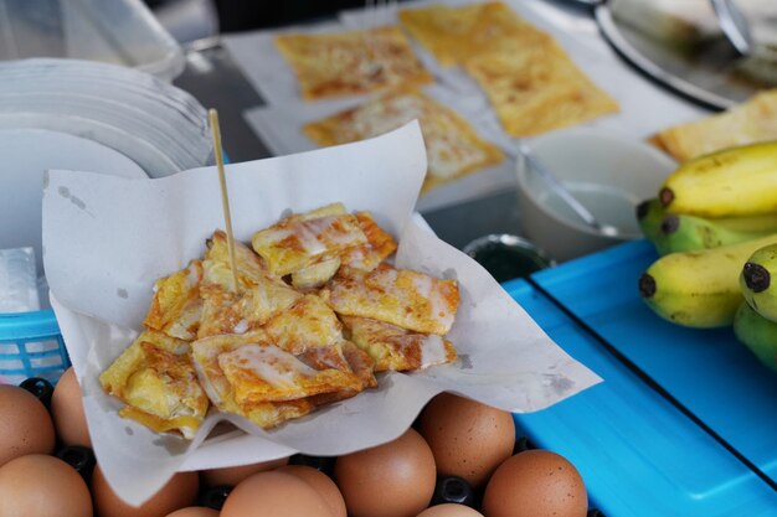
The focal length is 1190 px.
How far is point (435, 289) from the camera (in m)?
0.546
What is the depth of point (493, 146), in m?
0.949
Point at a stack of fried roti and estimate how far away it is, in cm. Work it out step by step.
Position in the image: (282, 325)
Endpoints: (101, 380), (453, 280)
Size in the image = sqrt((453 - 101)^2 + (380 - 280)^2) = 366 px
Real size: about 16.4 cm
Depth = focal length * real size / size in the image = 1190 * 16.4 / 366 = 53.3 cm
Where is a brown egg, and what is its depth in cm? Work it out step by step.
Position in the image: (467, 437)
Endpoints: (423, 409), (503, 460)
Size in the image = sqrt((503 - 423)^2 + (460 - 409)^2) = 95 px
Real size: about 4.2 cm
Depth = focal length * real size / size in the image = 1190 * 4.2 / 95 = 52.6 cm
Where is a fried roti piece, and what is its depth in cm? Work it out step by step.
Position in the image: (435, 128)
Endpoints: (305, 125), (502, 153)
Size in the image = sqrt((502 - 305)^2 + (153 - 125)^2) = 199 px
Real size: about 15.8 cm
Depth = focal length * real size / size in the image = 1190 * 15.8 / 199 = 94.5 cm
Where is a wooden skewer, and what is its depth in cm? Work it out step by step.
Position in the image: (224, 192)
Endpoints: (211, 108), (236, 291)
Size in the image = sqrt((236 - 211)^2 + (291 - 108)^2) = 185 px
Real size: about 7.7 cm
Depth = focal length * real size / size in the image = 1190 * 7.7 / 185 = 49.5 cm
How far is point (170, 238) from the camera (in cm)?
55.4
